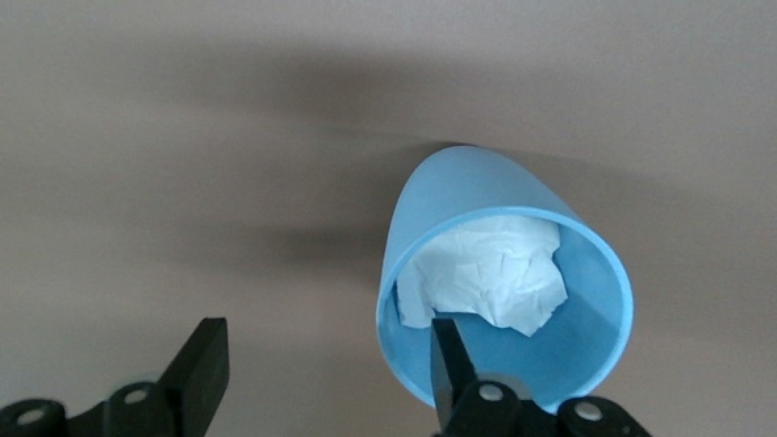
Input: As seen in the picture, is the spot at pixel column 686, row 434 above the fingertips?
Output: no
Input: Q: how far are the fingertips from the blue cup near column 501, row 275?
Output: 70 mm
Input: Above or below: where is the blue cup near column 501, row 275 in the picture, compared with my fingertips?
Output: above
